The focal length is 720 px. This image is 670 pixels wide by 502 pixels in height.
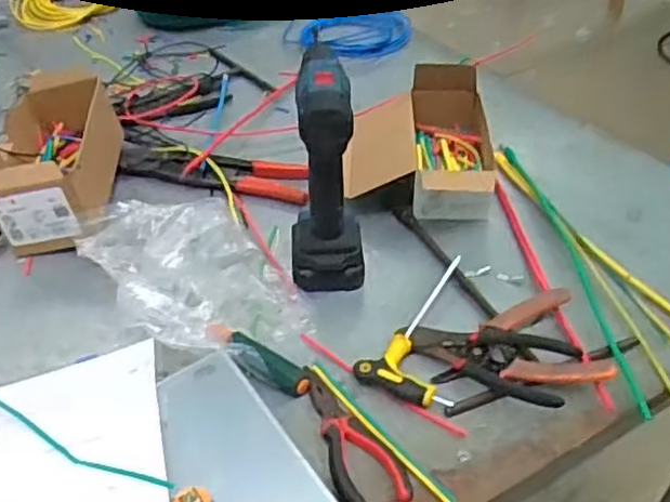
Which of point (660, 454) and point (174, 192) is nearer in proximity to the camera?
point (174, 192)

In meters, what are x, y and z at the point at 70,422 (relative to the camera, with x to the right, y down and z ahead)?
(-0.210, 0.136, 0.562)

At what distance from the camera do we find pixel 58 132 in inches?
35.53

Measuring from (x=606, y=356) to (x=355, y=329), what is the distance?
226 millimetres

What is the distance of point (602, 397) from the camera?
2.012 feet

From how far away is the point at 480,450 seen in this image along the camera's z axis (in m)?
0.581

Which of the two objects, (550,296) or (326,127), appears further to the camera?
(550,296)

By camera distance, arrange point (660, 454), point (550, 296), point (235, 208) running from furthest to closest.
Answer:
1. point (660, 454)
2. point (235, 208)
3. point (550, 296)

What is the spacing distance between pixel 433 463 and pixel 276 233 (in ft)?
1.071

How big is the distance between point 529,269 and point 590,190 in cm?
20.3

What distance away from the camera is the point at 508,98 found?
103.4cm

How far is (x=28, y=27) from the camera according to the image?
1.256m

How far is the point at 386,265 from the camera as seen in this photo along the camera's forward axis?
2.525 feet

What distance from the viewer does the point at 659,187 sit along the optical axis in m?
0.862

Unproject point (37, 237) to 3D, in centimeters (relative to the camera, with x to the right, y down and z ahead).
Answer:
(-32.2, -1.5, 76.4)

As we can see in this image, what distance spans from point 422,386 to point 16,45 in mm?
961

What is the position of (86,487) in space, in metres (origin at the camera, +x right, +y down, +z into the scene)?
(-0.176, 0.167, 0.500)

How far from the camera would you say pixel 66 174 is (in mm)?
725

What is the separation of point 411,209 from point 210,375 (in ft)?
1.074

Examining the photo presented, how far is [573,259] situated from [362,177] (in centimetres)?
24.0

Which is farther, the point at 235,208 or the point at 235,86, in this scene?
the point at 235,86

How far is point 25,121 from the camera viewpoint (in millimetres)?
877

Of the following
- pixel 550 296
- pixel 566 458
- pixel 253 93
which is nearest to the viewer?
pixel 566 458
